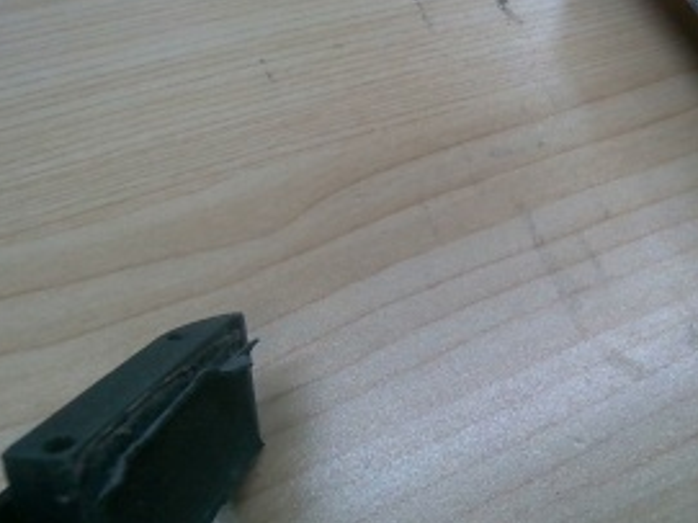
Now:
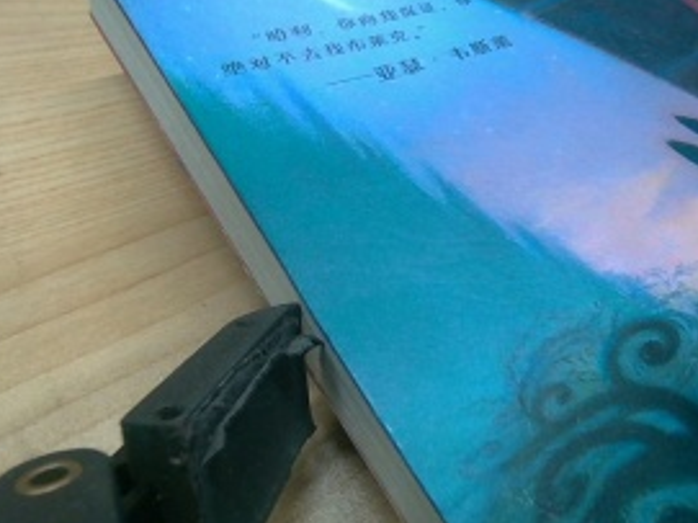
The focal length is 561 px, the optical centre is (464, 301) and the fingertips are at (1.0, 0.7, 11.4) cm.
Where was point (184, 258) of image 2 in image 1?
[690, 105]
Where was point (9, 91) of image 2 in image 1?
out of view
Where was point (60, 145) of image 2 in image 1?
[565, 0]
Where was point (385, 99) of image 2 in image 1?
out of view
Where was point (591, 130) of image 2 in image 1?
out of view
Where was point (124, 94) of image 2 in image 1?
out of view
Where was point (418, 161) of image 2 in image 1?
out of view
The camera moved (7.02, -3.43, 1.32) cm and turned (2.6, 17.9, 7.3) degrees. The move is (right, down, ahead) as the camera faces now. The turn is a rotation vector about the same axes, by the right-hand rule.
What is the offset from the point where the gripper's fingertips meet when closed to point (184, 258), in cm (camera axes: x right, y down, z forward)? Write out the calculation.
In image 1: (690, 105)
Lens distortion: small
Corrected for the turn = (690, 105) rotated by (-2.6, -17.9, -7.3) degrees = (480, 130)
Disparity in x = 480 − 184 = 296 px
Pixels from centre = 480 − 464 = 16 px
Depth = (focal length × move right − pixels from centre × move ahead) ÷ disparity = (561 × 7.02 − 16 × 1.32) ÷ 296 = (3938.22 − 21.12) ÷ 296 = 3917.1 ÷ 296 = 13.2 cm
Right of the camera = (x − centre x) × depth ÷ focal length = (184 − 464) × 13.2 ÷ 561 = -6.6 cm
Down from the camera = (y − centre y) × depth ÷ focal length = (258 − 301) × 13.2 ÷ 561 = -1.0 cm
From the fingertips = (right, down, depth) − fingertips = (-6.6, -1.0, 13.2) − (1.0, 0.7, 11.4) = (-7.6, -1.7, 1.8) cm
If I closed now, would that point be between the fingertips? no
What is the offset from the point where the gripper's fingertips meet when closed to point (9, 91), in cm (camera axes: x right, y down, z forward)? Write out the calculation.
In image 1: out of view, so can't triangulate
Depth by eye ≈ 14.3 cm
Right of the camera ≈ -11.8 cm
Down from the camera ≈ -5.4 cm
From the fingertips = (right, down, depth) − fingertips = (-11.8, -5.4, 14.3) − (1.0, 0.7, 11.4) = (-12.8, -6.1, 2.9) cm
If I closed now, would that point be between the fingertips? no
